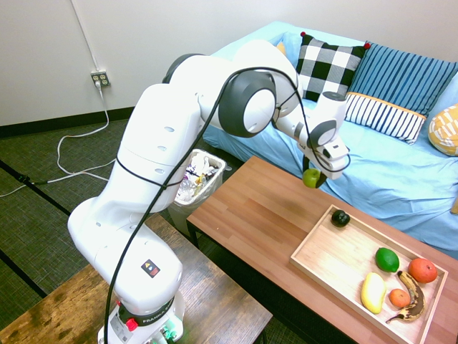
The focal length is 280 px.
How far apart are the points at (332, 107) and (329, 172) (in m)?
0.221
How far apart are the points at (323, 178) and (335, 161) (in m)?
0.113
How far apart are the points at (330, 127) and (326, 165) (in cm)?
17.4
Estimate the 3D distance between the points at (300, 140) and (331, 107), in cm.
12.1
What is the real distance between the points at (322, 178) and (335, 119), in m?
0.243
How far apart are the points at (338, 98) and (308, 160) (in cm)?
28.2
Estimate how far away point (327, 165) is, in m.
0.905
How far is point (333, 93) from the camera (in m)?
0.803
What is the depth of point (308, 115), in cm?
78.1
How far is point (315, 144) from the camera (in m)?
0.782
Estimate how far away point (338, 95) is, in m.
0.793
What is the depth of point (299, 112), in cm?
79.7
